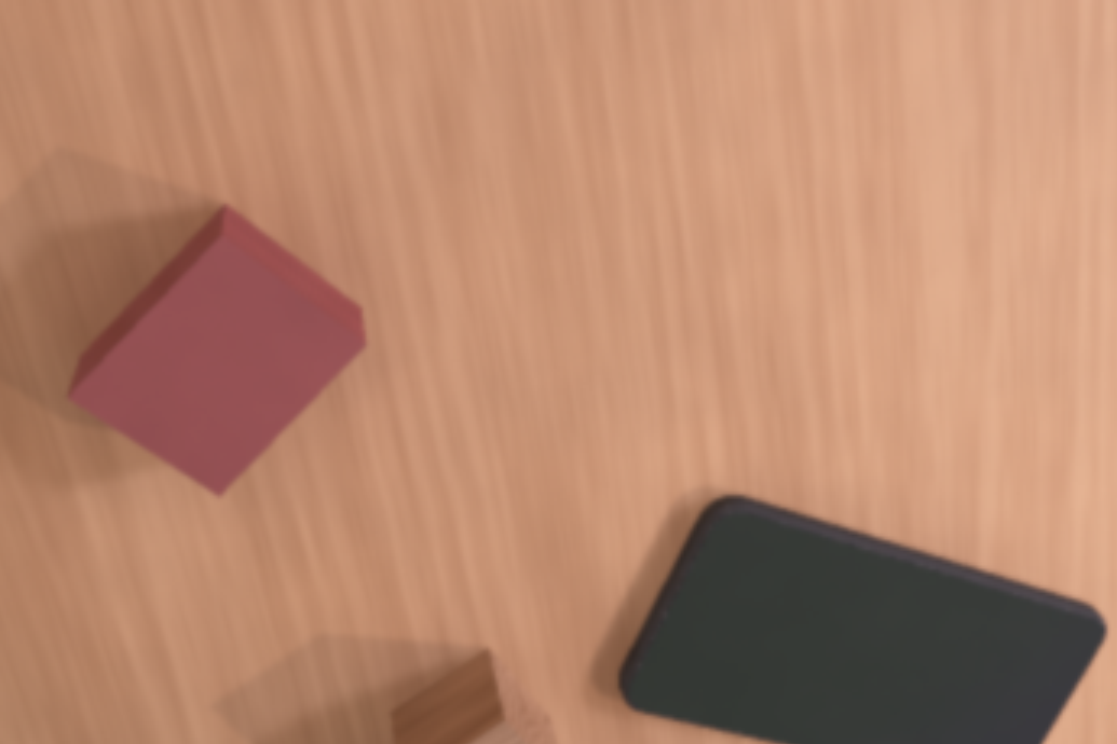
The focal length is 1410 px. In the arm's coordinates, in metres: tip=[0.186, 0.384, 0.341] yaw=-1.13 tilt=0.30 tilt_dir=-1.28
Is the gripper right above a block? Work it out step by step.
Block: pixel (218, 350)
Going straight down, the gripper lands at: (342, 9)
Error right in the image ≈ -0.034 m
Error up in the image ≈ -0.071 m
Image right, in the arm's axes = (cos(yaw), sin(yaw)) = (cos(-1.13), sin(-1.13)) = (0.427, -0.904)
Image up, in the arm's axes = (-sin(yaw), cos(yaw)) = (0.904, 0.427)
Move = error right * image right + error up * image up = -0.034 * (0.427, -0.904) + (-0.071) * (0.904, 0.427) = (-0.079, 0.000) m
New position = tip + move = (0.186, 0.384) + (-0.079, 0.000) = (0.107, 0.384) m
Length of the move = sqrt((-0.079)^2 + 0.000^2) = 0.079 m
Lined up (within 0.02 m)? 0.079 >= 0.02, so no
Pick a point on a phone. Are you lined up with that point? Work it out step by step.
Phone: pixel (856, 648)
Going straight down, the gripper lands at: (342, 9)
Error right in the image ≈ 0.131 m
Error up in the image ≈ -0.193 m
Image right, in the arm's axes = (cos(yaw), sin(yaw)) = (cos(-1.13), sin(-1.13)) = (0.427, -0.904)
Image up, in the arm's axes = (-sin(yaw), cos(yaw)) = (0.904, 0.427)
Move = error right * image right + error up * image up = 0.131 * (0.427, -0.904) + (-0.193) * (0.904, 0.427) = (-0.119, -0.201) m
New position = tip + move = (0.186, 0.384) + (-0.119, -0.201) = (0.067, 0.183) m
Length of the move = sqrt((-0.119)^2 + (-0.201)^2) = 0.234 m
Lined up (within 0.02 m)? 0.234 >= 0.02, so no
